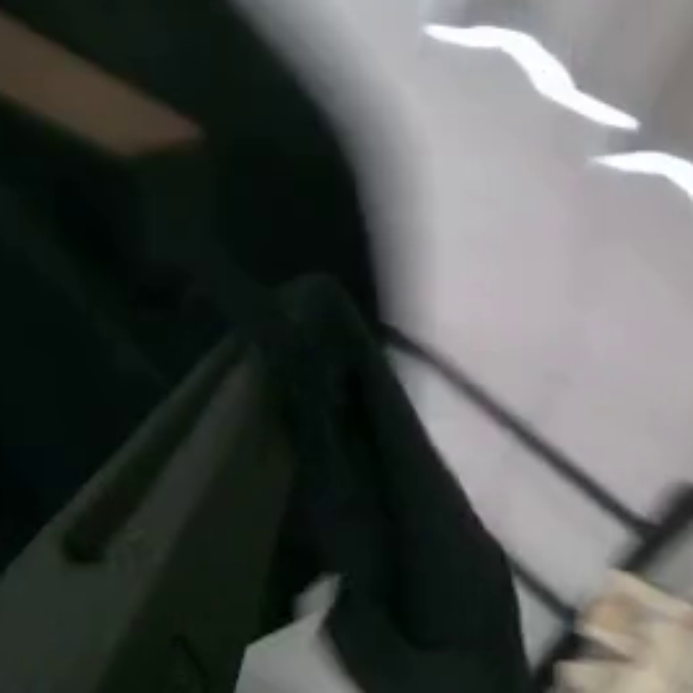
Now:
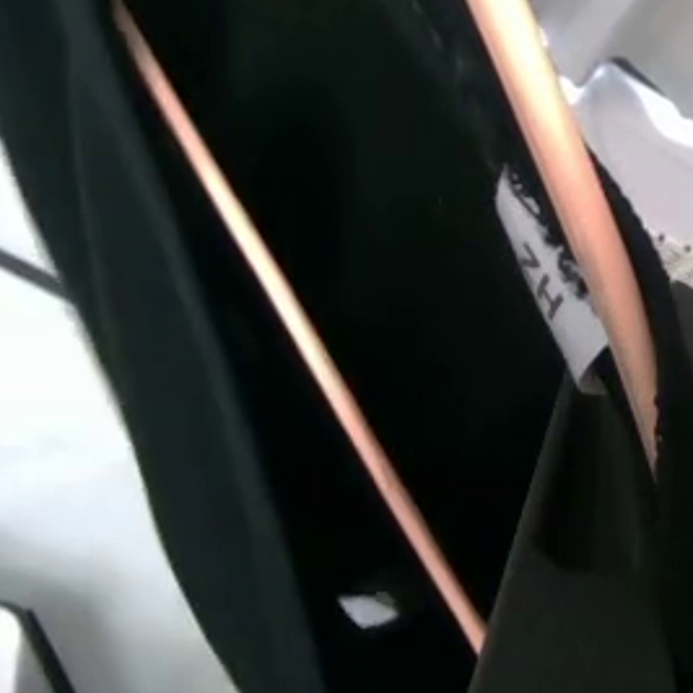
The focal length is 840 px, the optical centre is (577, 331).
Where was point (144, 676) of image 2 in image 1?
out of view
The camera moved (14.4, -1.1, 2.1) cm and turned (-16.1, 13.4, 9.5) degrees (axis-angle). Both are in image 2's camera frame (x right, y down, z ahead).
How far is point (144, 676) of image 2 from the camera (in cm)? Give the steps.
Same point in image 1: out of view, so can't triangulate
Depth ≈ 91.0 cm
